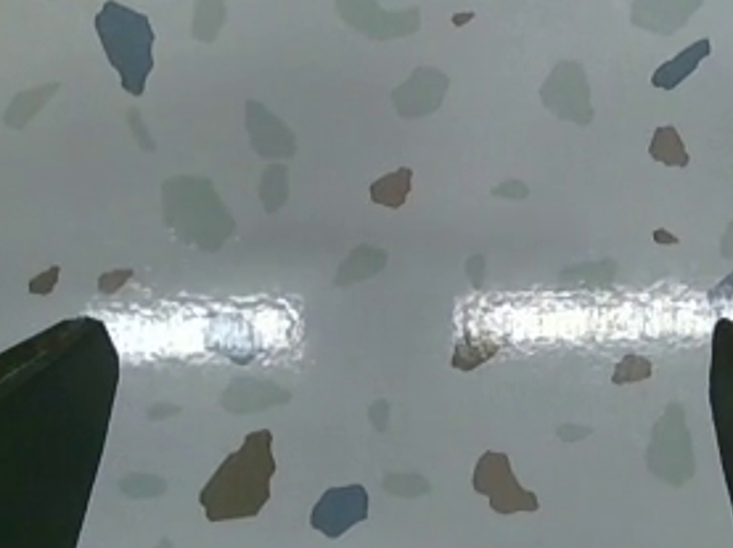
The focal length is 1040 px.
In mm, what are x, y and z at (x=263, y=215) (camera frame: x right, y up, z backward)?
(-24, 14, -249)

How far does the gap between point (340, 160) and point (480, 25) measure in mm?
46

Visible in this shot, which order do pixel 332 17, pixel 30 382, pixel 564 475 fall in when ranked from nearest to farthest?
pixel 30 382 → pixel 332 17 → pixel 564 475

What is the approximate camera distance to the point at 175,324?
0.26 metres

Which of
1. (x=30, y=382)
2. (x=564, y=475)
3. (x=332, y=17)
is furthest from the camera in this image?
(x=564, y=475)

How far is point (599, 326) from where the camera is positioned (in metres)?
0.25

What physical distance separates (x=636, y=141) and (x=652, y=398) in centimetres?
6.4

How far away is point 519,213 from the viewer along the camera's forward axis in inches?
9.68

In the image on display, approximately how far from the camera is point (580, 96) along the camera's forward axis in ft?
0.78

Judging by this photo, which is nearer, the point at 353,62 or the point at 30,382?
the point at 30,382

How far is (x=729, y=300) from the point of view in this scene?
248 mm

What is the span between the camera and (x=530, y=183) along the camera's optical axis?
0.24 m

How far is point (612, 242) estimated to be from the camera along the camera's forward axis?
0.25 m

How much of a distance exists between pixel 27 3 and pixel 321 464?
5.11 inches

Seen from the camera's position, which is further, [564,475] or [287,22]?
[564,475]

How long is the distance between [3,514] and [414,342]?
0.14m

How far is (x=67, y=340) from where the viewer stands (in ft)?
0.46

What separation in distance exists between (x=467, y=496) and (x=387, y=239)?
0.07 m

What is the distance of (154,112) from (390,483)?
107 millimetres

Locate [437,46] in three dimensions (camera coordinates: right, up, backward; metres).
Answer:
(0.017, 0.053, -0.238)

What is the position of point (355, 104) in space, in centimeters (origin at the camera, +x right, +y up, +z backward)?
(-0.2, 4.0, -24.2)

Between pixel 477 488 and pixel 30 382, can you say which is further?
pixel 477 488

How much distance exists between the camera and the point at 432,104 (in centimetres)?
24.1
